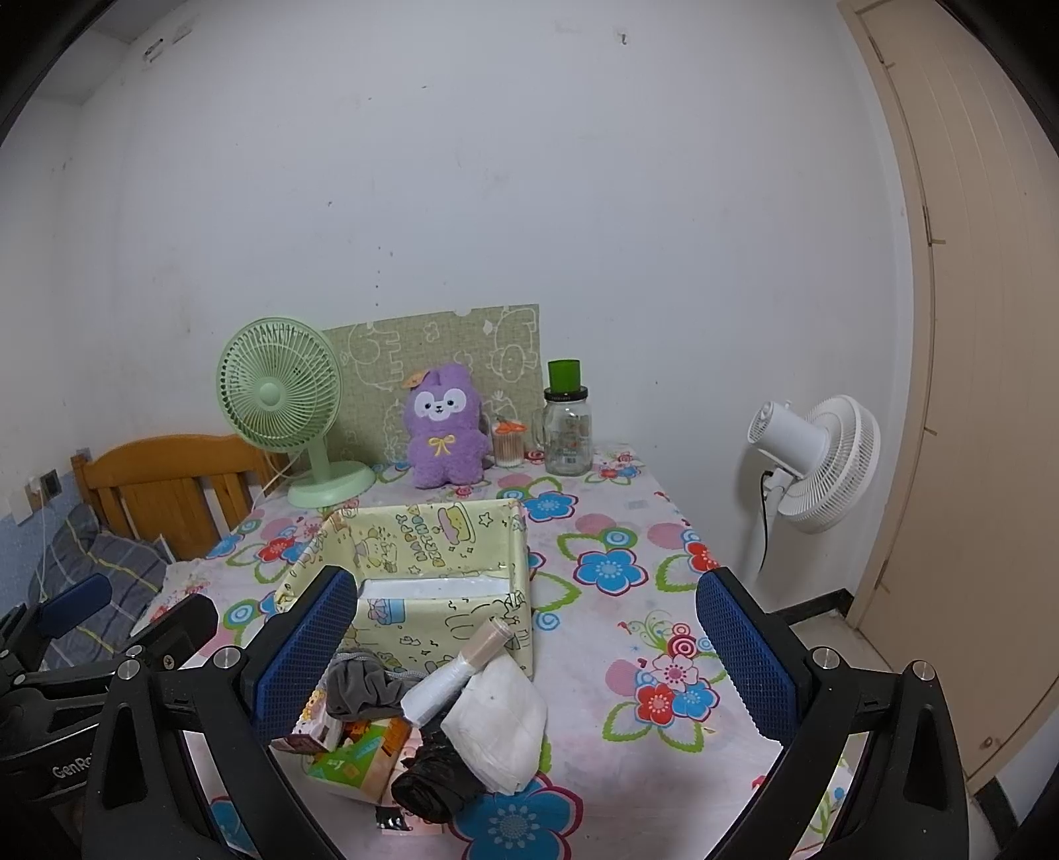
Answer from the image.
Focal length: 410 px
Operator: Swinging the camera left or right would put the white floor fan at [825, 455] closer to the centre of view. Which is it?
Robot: right
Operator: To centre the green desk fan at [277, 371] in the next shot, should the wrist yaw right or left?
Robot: left
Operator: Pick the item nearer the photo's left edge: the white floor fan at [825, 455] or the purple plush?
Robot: the purple plush
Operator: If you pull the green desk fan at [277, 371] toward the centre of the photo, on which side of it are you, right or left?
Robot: right
